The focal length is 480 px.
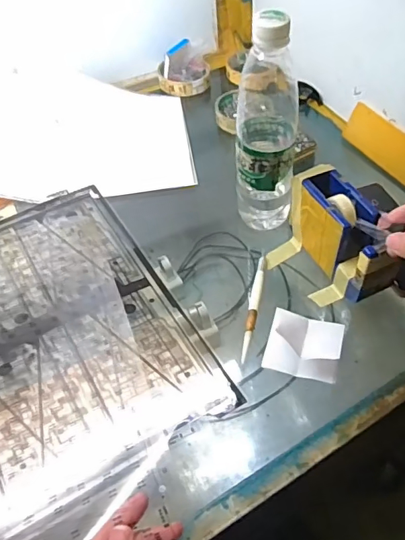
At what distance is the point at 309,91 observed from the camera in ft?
2.44

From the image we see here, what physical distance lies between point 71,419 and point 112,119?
1.437 ft

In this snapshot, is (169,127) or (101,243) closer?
(101,243)

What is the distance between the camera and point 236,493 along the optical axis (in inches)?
14.98

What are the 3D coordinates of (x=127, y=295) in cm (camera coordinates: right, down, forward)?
(-7.7, 2.9, 51.6)

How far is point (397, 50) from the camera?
22.10 inches

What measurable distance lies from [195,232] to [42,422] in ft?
1.63

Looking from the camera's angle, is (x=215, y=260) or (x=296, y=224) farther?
(x=215, y=260)

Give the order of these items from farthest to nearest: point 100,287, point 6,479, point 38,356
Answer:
1. point 100,287
2. point 38,356
3. point 6,479

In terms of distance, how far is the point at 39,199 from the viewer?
0.63 meters

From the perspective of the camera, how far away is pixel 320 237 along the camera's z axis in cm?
49.5

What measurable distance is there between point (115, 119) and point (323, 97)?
313mm

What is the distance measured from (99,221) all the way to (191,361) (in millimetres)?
232

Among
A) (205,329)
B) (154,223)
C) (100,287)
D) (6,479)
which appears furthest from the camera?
(154,223)

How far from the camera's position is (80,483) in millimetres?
391

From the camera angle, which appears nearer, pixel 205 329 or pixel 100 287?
pixel 100 287

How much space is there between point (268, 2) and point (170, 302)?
0.55 m

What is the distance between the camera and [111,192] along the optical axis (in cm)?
63.8

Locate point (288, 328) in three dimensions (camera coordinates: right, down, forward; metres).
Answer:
(0.082, 0.056, 0.436)

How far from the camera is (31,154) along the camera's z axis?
25.34 inches

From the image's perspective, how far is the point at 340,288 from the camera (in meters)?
0.50

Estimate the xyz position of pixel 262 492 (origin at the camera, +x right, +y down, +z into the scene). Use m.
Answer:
(0.050, 0.182, 0.376)

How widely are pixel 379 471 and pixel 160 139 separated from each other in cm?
92.4
